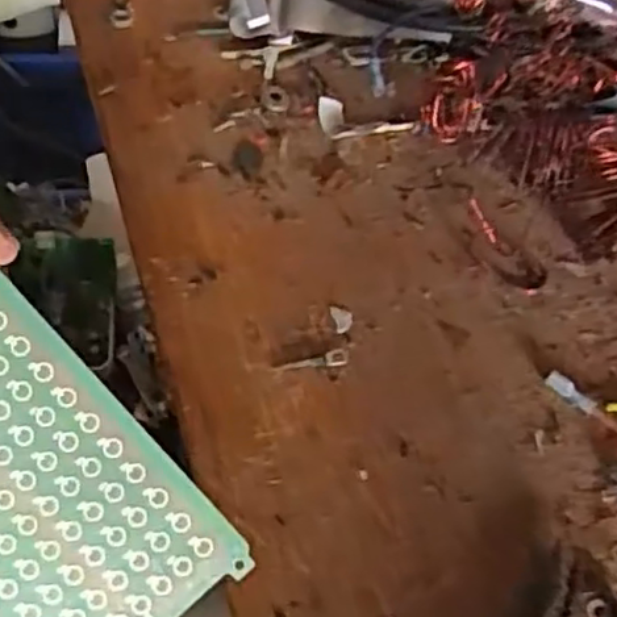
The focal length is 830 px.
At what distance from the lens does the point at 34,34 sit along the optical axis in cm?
117.0

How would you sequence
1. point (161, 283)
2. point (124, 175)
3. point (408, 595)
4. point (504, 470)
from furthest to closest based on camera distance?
point (124, 175) > point (161, 283) > point (504, 470) > point (408, 595)

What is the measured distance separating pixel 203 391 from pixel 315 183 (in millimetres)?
148

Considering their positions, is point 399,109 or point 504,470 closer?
point 504,470

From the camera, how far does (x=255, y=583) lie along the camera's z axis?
1.078 feet

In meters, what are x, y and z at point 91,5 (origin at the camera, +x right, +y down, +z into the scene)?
(-0.151, -0.211, 0.549)

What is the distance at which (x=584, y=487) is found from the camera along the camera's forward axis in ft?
1.217

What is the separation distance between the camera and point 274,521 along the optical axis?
0.345m

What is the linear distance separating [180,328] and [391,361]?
101 millimetres

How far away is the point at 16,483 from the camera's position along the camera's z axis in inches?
9.82

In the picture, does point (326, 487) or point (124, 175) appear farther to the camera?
point (124, 175)

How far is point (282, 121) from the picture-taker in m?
0.493

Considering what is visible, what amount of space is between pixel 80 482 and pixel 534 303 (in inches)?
10.21

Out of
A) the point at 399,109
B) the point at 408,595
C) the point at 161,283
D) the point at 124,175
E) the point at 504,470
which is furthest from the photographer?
the point at 399,109

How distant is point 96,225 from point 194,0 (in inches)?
12.09

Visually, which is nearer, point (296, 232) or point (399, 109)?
point (296, 232)

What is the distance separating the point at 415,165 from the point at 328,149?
0.166 ft

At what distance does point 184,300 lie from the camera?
1.335 ft

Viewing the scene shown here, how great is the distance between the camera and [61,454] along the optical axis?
0.824 ft

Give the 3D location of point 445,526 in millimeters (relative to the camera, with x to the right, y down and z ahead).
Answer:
(54, 88, 353)

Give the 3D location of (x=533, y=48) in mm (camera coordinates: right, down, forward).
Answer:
(135, -158, 510)

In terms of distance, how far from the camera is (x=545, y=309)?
0.428 meters

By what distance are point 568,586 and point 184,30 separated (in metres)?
0.399
